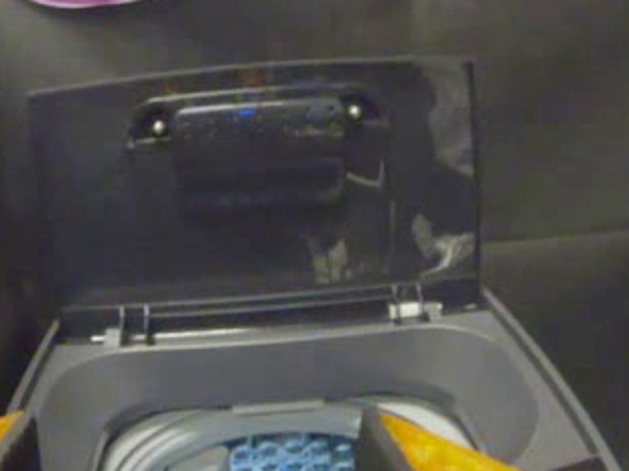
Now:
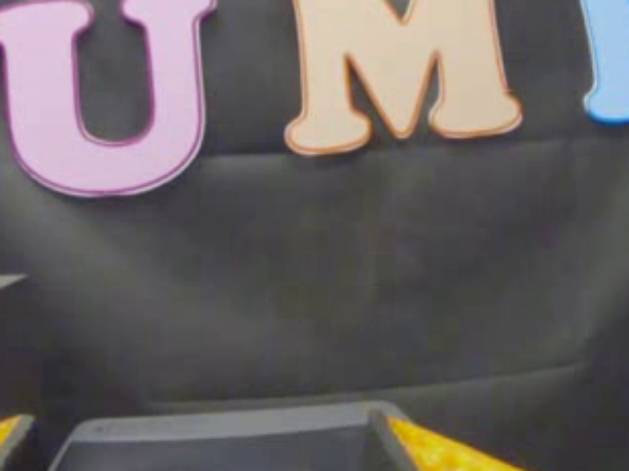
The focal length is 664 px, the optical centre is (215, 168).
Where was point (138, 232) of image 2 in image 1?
[140, 47]
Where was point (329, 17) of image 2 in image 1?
out of view
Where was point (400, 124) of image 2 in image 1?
out of view
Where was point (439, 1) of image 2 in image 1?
out of view
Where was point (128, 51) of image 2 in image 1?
out of view
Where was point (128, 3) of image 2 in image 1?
out of view
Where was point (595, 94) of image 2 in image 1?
out of view
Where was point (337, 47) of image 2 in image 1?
out of view
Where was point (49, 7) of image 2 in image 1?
out of view
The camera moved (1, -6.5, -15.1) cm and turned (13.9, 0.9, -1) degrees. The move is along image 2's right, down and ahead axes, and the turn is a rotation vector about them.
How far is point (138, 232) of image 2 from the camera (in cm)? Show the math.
Same point in image 1: (140, 47)
Lens distortion: too large to triangulate
Depth ≈ 84.2 cm
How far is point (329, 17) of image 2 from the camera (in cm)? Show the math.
Same point in image 1: out of view, so can't triangulate
Depth ≈ 81.4 cm
